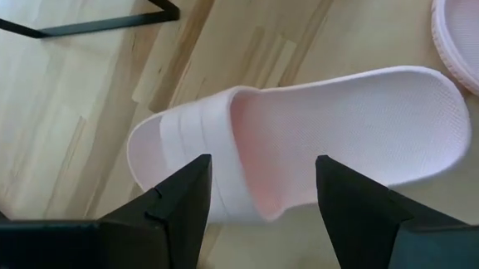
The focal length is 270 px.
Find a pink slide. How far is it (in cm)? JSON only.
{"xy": [380, 119], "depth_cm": 18.3}
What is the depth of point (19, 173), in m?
0.328
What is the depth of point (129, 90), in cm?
27.5
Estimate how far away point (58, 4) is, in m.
0.308
